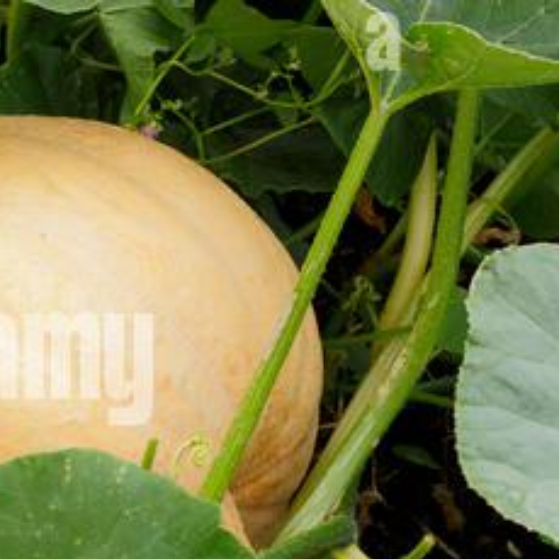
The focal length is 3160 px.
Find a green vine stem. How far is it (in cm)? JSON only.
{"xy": [399, 353], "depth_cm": 223.3}
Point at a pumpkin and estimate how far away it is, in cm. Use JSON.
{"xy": [6, 278], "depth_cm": 205.7}
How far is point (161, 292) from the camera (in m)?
2.087
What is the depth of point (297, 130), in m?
2.427
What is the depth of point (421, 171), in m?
2.326
